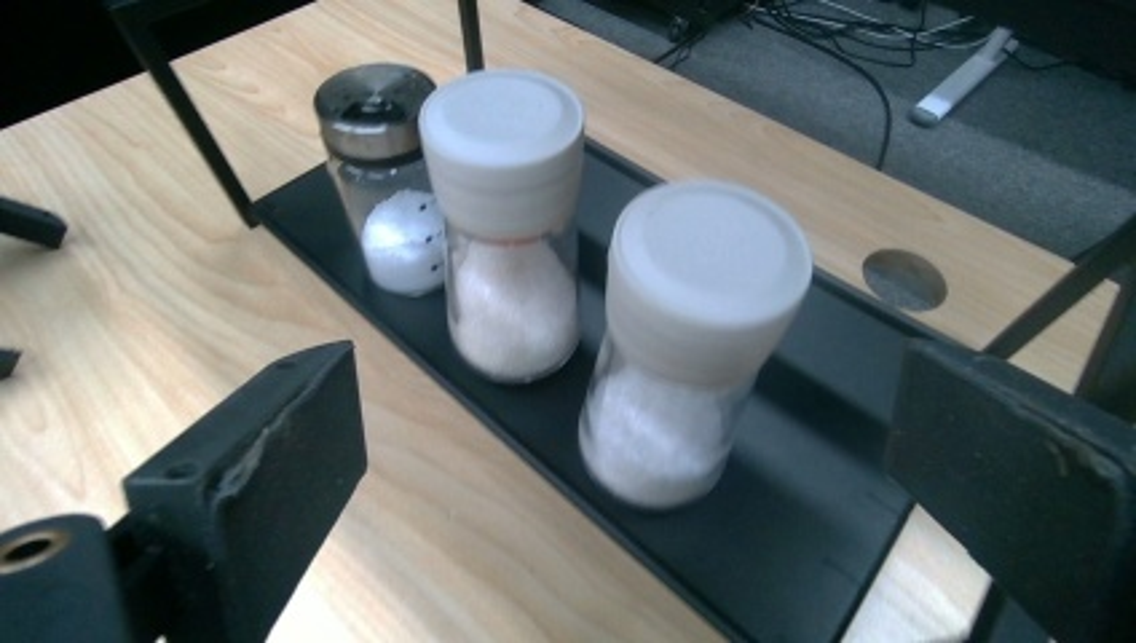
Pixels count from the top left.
Before I do anything, I need to know how wide the white jar near (502,116) is.
=> approx. 49mm
Tell me the distance from the camera to the white jar near (502,116).
=> approx. 195mm
